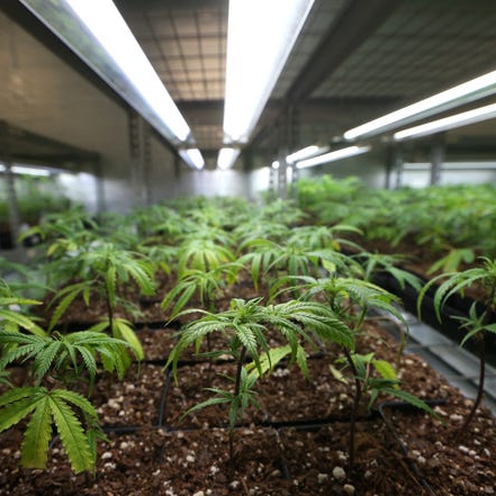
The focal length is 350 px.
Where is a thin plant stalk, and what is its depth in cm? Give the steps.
Pixel: (353, 408)
Edges: (350, 352), (350, 472)
Size in pixels = 472 - 352 = 120 px
Physical size ≈ 9.3 cm
Depth = focal length × physical size / size in pixels = 350 × 9.3 / 120 = 27.1 cm
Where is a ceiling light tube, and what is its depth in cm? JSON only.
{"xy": [468, 165], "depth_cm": 229.7}
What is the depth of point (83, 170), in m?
1.918
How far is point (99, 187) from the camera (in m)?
1.945
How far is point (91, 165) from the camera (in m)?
1.912
